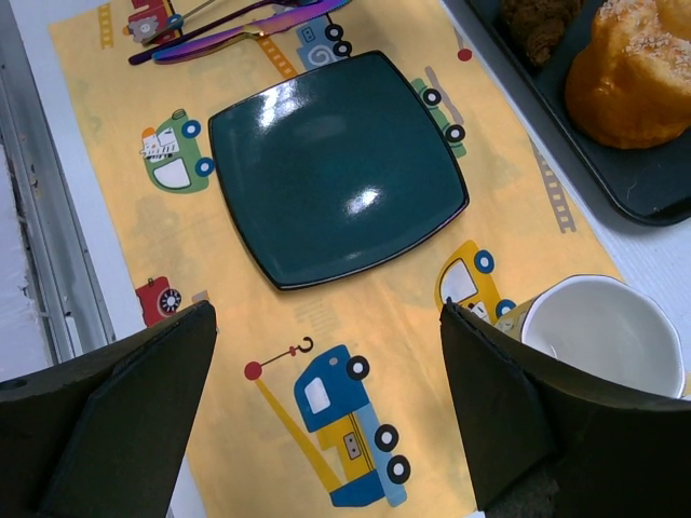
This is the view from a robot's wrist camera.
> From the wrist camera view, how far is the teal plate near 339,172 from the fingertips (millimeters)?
221mm
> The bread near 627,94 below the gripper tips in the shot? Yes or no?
no
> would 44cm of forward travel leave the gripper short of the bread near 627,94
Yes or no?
no
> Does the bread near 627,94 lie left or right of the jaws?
right
